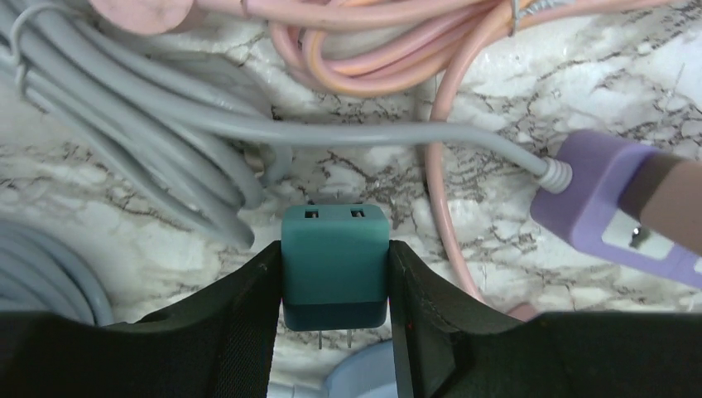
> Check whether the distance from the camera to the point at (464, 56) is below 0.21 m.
yes
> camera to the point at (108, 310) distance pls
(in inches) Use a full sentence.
Relative to the camera, the point at (108, 310) sits at a depth of 6.9 in.
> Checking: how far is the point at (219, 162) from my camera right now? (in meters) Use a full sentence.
Measured from the camera, the point at (219, 162) is 0.120 m away.
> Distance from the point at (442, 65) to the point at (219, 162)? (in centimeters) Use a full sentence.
The real-world distance between the point at (219, 162) and the point at (442, 65) is approximately 8.9 cm.
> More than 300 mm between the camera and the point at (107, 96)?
no
